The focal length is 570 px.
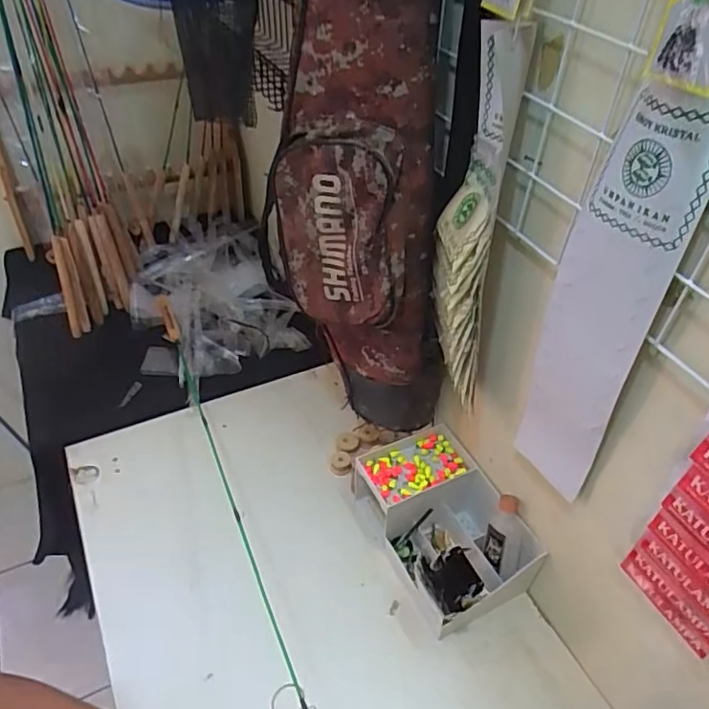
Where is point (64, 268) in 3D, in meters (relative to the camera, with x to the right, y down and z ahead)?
(-0.518, -0.153, 1.039)

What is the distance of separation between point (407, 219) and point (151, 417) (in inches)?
21.88

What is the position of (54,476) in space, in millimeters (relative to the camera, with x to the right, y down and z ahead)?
(-467, 191, 888)

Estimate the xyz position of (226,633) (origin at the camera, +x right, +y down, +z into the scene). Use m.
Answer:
(-0.156, 0.340, 0.678)

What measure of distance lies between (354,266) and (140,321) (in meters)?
0.595

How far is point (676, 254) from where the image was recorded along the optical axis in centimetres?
39.0

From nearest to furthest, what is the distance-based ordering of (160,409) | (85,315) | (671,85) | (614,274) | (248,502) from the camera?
(671,85) < (614,274) < (248,502) < (160,409) < (85,315)

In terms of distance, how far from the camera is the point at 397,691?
25.32 inches

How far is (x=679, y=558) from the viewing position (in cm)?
44.4

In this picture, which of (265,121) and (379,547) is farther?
(265,121)

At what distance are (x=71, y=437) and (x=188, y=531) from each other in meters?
0.260

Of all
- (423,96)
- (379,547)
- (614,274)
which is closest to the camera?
(614,274)

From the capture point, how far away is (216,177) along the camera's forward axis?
1300 millimetres

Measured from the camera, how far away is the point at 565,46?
450 mm

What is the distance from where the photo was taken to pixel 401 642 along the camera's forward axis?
2.228 feet

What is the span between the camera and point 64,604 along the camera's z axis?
1338 mm

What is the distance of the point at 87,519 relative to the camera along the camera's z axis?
0.798 meters

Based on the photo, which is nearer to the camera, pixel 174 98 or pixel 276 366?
pixel 276 366

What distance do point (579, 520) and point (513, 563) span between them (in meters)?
0.121

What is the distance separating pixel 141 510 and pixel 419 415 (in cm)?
42.0

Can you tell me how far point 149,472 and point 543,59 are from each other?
2.403ft

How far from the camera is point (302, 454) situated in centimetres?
89.0

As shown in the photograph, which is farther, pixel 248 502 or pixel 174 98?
pixel 174 98
